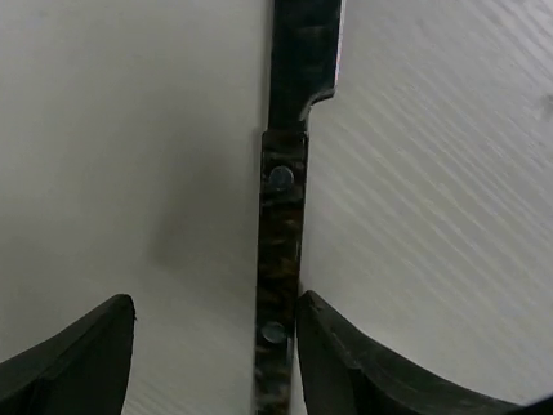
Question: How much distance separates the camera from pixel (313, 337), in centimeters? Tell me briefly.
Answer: From the lens, pixel (313, 337) is about 12.1cm away.

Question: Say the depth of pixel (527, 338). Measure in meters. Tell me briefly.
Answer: From where the picture was taken, pixel (527, 338) is about 0.148m away.

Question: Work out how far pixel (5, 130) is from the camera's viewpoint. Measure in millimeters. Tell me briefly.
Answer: Looking through the camera, pixel (5, 130) is about 147mm away.

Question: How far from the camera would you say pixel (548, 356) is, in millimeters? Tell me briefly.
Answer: Pixel (548, 356) has a depth from the camera of 149mm.

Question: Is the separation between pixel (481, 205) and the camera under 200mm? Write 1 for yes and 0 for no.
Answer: 1

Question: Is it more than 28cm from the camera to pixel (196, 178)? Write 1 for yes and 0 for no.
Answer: 0

